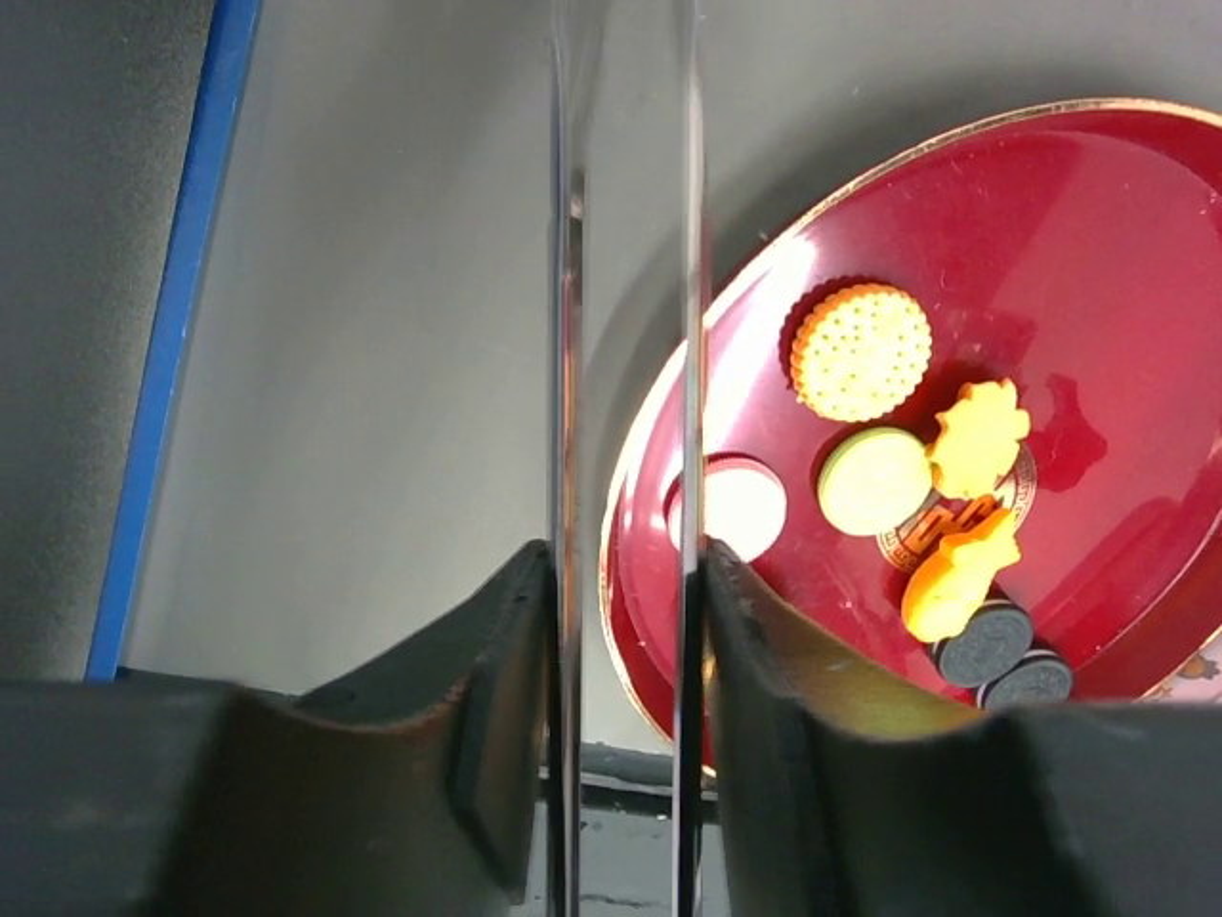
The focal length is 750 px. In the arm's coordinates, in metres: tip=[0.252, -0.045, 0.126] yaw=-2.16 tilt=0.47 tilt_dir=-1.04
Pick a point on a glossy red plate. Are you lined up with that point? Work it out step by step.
Glossy red plate: pixel (1054, 230)
Spot straight below the gripper: (556, 373)
Offset right in the picture ≈ 0.173 m
Offset up in the picture ≈ 0.040 m
Picture right, in the arm's axes = (cos(yaw), sin(yaw)) = (cos(-2.16), sin(-2.16)) = (-0.556, -0.831)
Picture up, in the arm's axes = (-sin(yaw), cos(yaw)) = (0.831, -0.556)
Move = offset right × picture right + offset up × picture up = 0.173 × (-0.556, -0.831) + 0.040 × (0.831, -0.556) = (-0.063, -0.166) m
Target = tip + move = (0.252, -0.045) + (-0.063, -0.166) = (0.189, -0.211) m
Length of the move = √((-0.063)² + (-0.166)²) = 0.178 m
Lined up (within 0.02 m)? 0.178 ≥ 0.02, so no
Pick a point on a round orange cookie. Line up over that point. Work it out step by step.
Round orange cookie: pixel (860, 358)
Spot straight below the gripper: (556, 373)
Offset right in the picture ≈ 0.099 m
Offset up in the picture ≈ 0.003 m
Picture right, in the arm's axes = (cos(yaw), sin(yaw)) = (cos(-2.16), sin(-2.16)) = (-0.556, -0.831)
Picture up, in the arm's axes = (-sin(yaw), cos(yaw)) = (0.831, -0.556)
Move = offset right × picture right + offset up × picture up = 0.099 × (-0.556, -0.831) + 0.003 × (0.831, -0.556) = (-0.053, -0.084) m
Target = tip + move = (0.252, -0.045) + (-0.053, -0.084) = (0.199, -0.129) m
Length of the move = √((-0.053)² + (-0.084)²) = 0.099 m
Lined up to begin with (within 0.02 m)? 0.099 ≥ 0.02, so no
